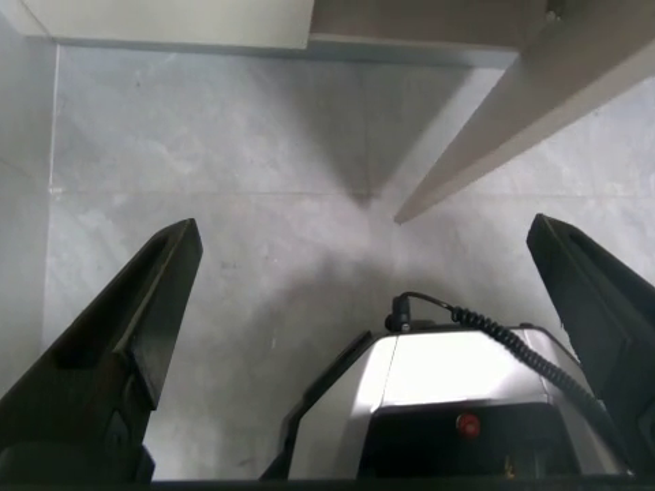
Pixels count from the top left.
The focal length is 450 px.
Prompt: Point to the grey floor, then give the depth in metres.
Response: (309, 177), 0.849 metres

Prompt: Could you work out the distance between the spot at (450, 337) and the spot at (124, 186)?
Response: I'd say 0.610 metres.

